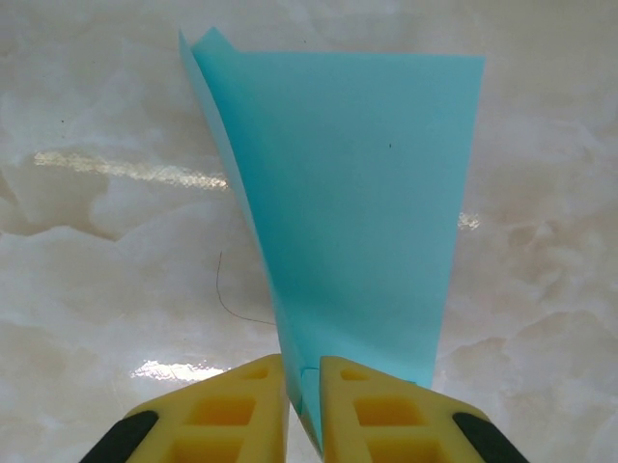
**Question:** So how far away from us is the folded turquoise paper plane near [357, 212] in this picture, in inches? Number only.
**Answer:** 4.8

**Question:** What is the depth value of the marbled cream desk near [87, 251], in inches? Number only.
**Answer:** 4.6

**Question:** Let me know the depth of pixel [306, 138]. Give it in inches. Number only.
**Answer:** 4.6

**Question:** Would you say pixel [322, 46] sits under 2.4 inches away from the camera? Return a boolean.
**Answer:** false

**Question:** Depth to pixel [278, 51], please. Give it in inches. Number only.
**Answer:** 4.4

